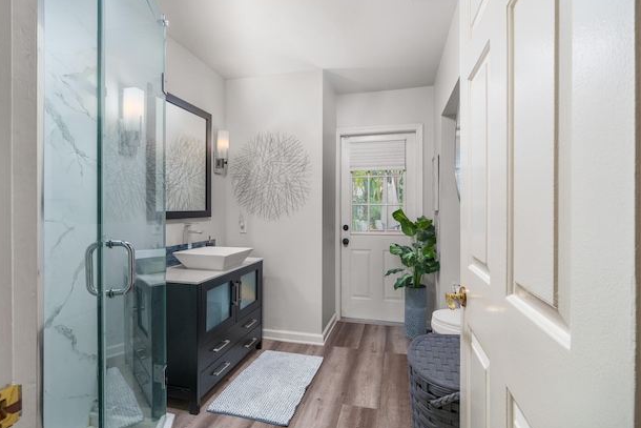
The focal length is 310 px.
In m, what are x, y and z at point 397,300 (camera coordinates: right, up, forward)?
(0.83, -0.93, 3.30)

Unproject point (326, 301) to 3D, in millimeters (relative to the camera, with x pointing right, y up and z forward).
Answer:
(57, -857, 3012)

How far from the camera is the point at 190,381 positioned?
1855 mm

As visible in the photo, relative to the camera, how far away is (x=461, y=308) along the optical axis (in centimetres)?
102

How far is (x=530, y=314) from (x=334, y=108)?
10.1 ft

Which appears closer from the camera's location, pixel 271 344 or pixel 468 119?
pixel 468 119

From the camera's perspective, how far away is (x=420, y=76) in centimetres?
292

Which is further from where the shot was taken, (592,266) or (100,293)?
(100,293)

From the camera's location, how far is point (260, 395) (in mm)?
1973

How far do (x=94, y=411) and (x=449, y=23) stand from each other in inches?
114

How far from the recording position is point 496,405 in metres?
0.67

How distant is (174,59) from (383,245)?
8.38 feet

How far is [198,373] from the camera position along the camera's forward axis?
72.7 inches

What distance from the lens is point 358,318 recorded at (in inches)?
134

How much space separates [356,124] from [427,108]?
0.74 m

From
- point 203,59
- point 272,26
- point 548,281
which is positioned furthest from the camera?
point 203,59

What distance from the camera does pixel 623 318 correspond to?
0.99 feet

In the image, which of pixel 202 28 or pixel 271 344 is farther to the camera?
pixel 271 344

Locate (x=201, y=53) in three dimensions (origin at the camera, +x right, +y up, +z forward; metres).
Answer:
(-0.99, 1.34, 2.55)

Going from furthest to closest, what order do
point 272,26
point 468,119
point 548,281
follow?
1. point 272,26
2. point 468,119
3. point 548,281

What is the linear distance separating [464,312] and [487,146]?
1.75ft

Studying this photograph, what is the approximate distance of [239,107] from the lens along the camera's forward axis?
300 cm

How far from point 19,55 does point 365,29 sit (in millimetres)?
2180
